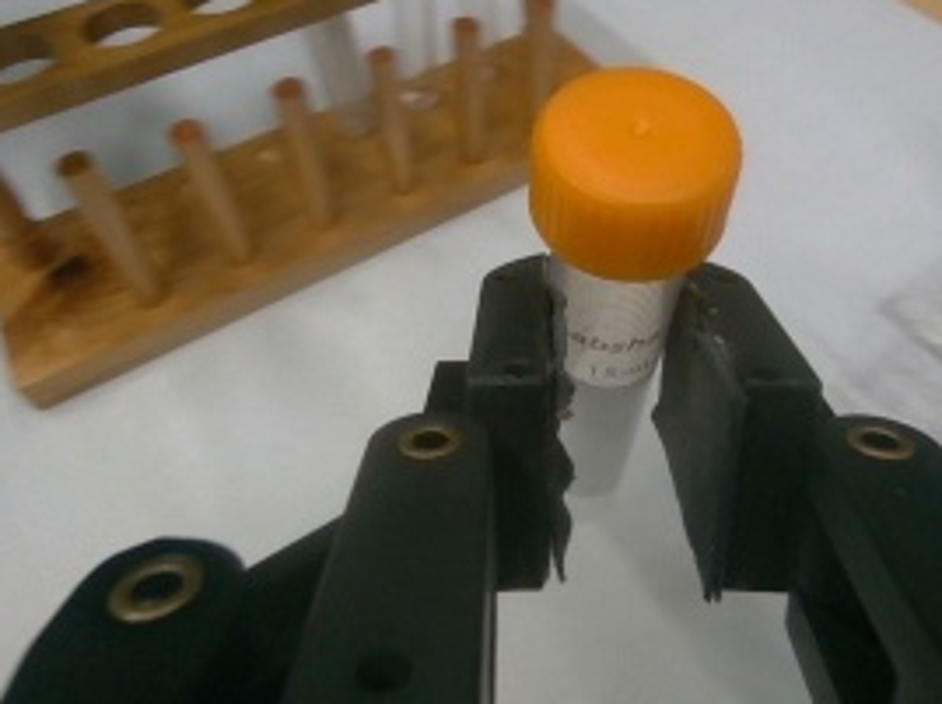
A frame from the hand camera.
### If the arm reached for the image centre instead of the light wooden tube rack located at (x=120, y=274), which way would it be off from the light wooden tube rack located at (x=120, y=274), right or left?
right

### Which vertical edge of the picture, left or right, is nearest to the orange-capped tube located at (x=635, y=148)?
right

